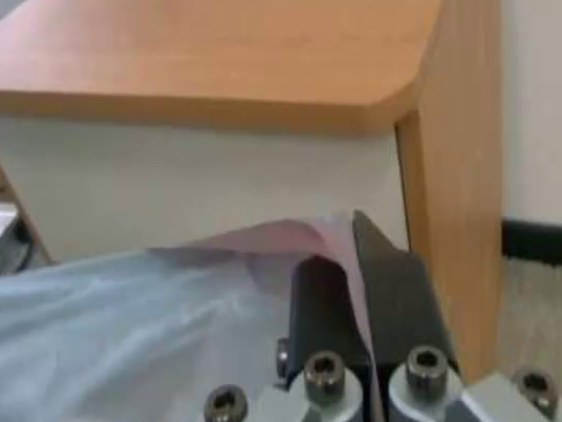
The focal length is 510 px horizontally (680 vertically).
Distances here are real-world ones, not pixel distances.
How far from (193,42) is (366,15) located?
12.1 centimetres

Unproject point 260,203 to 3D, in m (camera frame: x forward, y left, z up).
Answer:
(0.355, 0.013, 0.004)

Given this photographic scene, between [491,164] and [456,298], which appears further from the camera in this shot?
[491,164]

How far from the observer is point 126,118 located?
35.3 cm

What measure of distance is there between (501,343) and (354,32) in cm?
49.3

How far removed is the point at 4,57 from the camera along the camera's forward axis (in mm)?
427

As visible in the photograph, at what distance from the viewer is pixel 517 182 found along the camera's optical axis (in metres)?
0.69

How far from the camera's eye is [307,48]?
304 millimetres

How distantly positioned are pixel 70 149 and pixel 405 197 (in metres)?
0.27

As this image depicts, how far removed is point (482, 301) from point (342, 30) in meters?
0.32

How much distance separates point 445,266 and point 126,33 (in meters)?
0.27

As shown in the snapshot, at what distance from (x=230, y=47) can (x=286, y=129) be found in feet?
0.22

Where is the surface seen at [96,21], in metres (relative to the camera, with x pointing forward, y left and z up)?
(0.427, 0.149, 0.116)

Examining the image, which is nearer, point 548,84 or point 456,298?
point 456,298

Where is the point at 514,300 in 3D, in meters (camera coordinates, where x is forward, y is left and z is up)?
(0.698, -0.327, -0.094)

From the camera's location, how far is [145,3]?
424 millimetres

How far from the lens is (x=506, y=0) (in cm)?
56.1

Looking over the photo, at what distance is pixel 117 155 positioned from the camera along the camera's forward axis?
1.305 feet

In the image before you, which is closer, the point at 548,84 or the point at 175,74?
the point at 175,74

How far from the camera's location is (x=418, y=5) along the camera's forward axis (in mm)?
296

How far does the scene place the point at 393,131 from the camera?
264 millimetres
